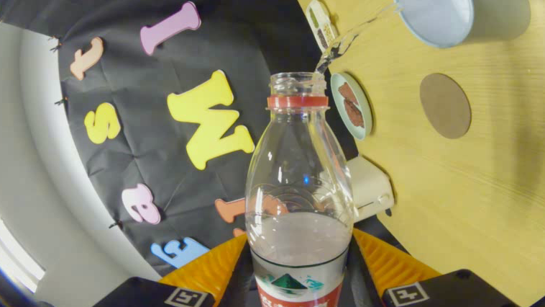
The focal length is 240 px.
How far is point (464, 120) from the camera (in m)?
0.241
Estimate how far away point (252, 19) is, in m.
0.762
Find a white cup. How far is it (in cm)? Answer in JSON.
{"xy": [464, 3], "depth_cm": 8.1}
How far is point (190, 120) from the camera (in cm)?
86.1
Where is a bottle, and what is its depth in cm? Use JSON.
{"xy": [300, 210], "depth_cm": 10.1}
